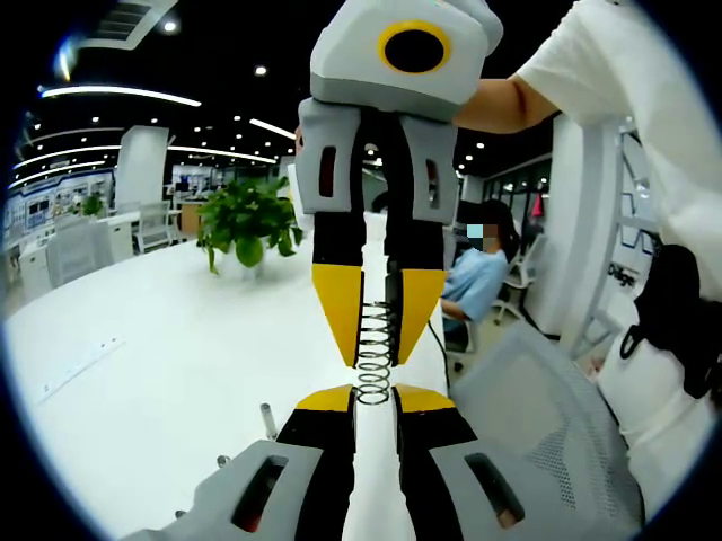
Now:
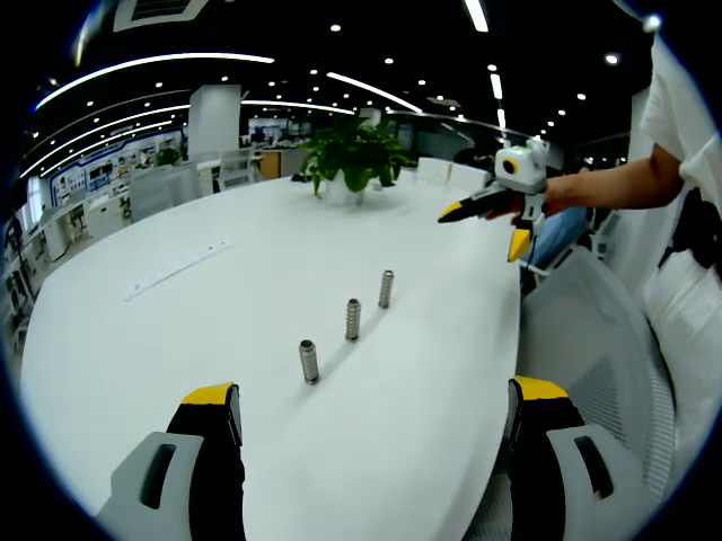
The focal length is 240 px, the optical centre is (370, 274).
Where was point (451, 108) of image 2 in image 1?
[369, 152]
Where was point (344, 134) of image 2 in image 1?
[237, 198]
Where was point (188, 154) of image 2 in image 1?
[115, 202]
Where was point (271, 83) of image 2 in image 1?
[197, 129]
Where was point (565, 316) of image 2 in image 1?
[505, 413]
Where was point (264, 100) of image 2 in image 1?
[189, 147]
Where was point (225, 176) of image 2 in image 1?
[144, 231]
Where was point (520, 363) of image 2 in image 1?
hidden
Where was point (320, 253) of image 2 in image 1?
[205, 357]
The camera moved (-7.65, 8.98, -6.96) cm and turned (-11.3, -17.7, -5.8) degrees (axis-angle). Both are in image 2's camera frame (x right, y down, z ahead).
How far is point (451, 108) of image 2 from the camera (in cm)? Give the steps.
Match in image 1: (369, 152)
Lens distortion: too large to triangulate
Depth by eye: about 465.5 cm
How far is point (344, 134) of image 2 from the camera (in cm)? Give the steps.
Match in image 1: (237, 198)
Lens distortion: too large to triangulate
Depth by eye: about 64.5 cm
